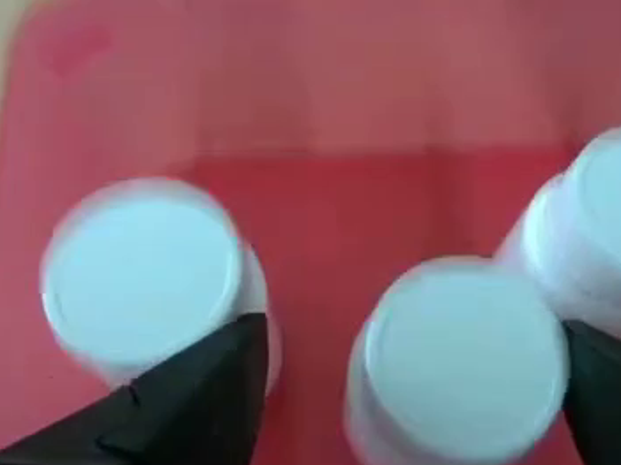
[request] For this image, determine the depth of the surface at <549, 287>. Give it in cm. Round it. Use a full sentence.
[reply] Relative to the camera, the surface at <549, 287> sits at a depth of 12 cm.
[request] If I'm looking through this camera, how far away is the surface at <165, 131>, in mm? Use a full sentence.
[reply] From where the picture was taken, the surface at <165, 131> is about 188 mm away.
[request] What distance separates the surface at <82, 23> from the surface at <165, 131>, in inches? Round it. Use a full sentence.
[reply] A straight line from the surface at <82, 23> to the surface at <165, 131> would be 2 in long.
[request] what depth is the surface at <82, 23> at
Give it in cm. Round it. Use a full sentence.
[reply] The z-distance from the camera to the surface at <82, 23> is 15 cm.
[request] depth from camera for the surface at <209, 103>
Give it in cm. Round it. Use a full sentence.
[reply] Looking through the camera, the surface at <209, 103> is about 18 cm away.
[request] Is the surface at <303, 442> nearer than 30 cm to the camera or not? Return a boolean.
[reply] true
